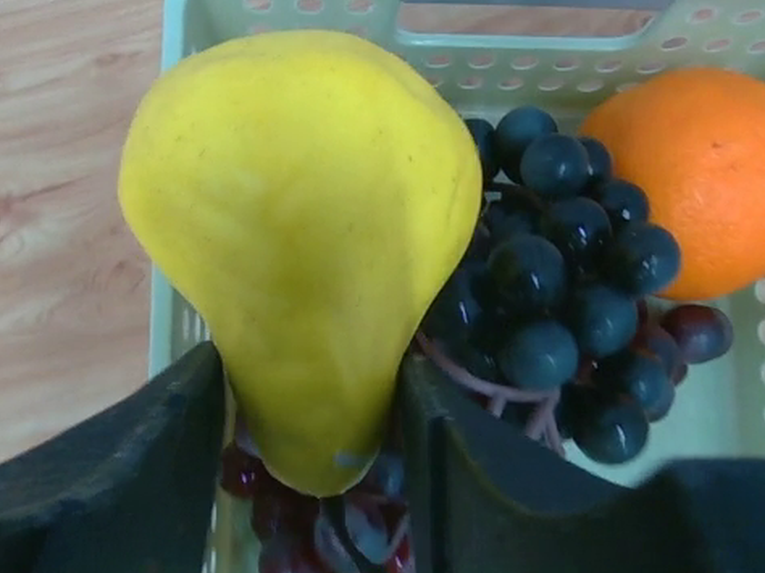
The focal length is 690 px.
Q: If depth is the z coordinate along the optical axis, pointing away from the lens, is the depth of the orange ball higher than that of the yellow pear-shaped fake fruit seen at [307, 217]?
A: yes
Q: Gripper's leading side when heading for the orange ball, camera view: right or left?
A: right
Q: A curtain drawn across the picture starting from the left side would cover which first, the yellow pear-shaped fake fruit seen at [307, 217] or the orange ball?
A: the yellow pear-shaped fake fruit
